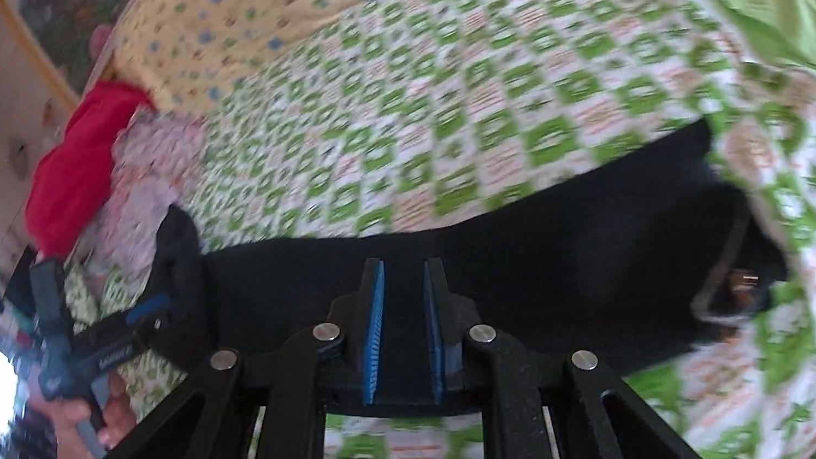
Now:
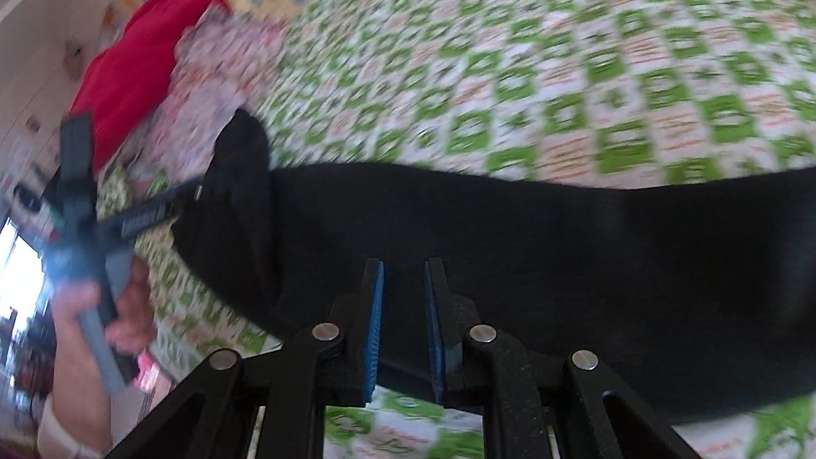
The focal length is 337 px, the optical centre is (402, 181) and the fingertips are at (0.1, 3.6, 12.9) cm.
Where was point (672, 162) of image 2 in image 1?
[493, 194]
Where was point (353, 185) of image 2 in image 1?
[264, 259]
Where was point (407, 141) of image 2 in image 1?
[301, 217]
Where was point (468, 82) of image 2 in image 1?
[345, 159]
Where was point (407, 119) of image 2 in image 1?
[301, 199]
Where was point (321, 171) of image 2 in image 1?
[240, 250]
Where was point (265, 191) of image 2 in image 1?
[197, 274]
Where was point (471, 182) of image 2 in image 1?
[344, 243]
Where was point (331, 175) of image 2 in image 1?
[244, 254]
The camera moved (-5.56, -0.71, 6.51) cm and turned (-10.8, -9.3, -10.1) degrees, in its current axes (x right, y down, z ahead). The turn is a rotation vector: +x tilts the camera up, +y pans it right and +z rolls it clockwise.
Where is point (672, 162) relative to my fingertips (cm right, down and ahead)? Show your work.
Match in image 1: (493, 194)
Lens distortion: too large to triangulate
Depth ≈ 14.7 cm
Right of the camera ≈ 15.6 cm
Down from the camera ≈ -1.1 cm
Offset = (right, down, depth) - fingertips = (15.6, -1.1, 14.7) - (0.1, 3.6, 12.9) = (15.5, -4.7, 1.8) cm
Between the fingers? no
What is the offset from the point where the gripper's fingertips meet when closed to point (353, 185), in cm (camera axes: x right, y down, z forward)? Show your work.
Match in image 1: (264, 259)
Lens distortion: too large to triangulate
Depth ≈ 25.9 cm
Right of the camera = (x - centre x) × depth / focal length = (353 - 402) × 25.9 / 337 = -3.8 cm
Down from the camera = (y - centre y) × depth / focal length = (185 - 181) × 25.9 / 337 = 0.3 cm
Offset = (right, down, depth) - fingertips = (-3.8, 0.3, 25.9) - (0.1, 3.6, 12.9) = (-3.9, -3.3, 13.0) cm
Between the fingers? no
